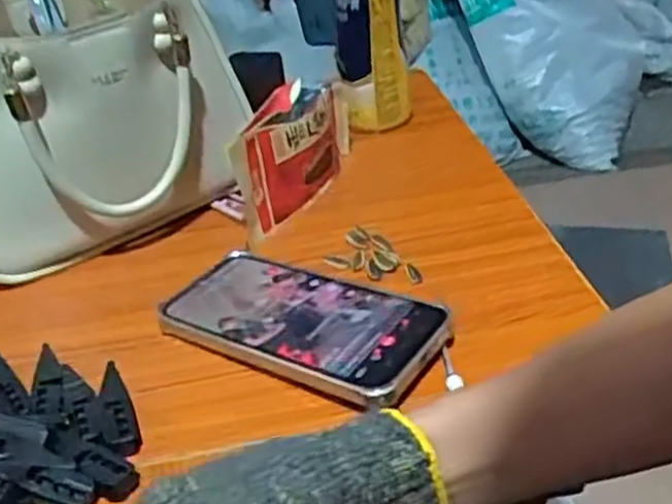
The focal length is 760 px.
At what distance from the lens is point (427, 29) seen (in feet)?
5.828

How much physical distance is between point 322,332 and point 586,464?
0.527 ft

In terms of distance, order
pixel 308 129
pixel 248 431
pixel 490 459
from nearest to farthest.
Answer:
pixel 490 459 → pixel 248 431 → pixel 308 129

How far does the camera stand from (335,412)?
0.394 metres

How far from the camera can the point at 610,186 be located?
175.0cm

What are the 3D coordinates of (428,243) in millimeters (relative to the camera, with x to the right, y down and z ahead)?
(63, -6, 524)

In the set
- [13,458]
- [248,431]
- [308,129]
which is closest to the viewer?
[13,458]

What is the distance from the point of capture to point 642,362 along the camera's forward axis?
315mm

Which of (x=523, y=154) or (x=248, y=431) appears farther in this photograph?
(x=523, y=154)

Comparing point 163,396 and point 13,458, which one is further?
point 163,396

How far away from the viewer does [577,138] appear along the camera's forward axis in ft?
5.737

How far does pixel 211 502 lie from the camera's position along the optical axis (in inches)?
9.85

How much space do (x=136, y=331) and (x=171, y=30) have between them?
7.67 inches

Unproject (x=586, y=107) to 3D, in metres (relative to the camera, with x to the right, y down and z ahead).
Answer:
(0.562, -0.323, 1.716)

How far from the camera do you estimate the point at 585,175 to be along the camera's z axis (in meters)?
1.743

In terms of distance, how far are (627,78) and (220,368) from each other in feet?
5.307

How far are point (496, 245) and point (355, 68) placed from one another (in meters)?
0.249

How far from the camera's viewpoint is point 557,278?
0.470 meters

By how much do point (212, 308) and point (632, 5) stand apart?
1.832 m

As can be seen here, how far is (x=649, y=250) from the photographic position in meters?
1.313

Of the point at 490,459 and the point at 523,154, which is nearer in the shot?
the point at 490,459

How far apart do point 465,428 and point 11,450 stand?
214 mm

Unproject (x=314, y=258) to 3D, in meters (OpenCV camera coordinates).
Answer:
(-0.014, 0.004, 0.521)
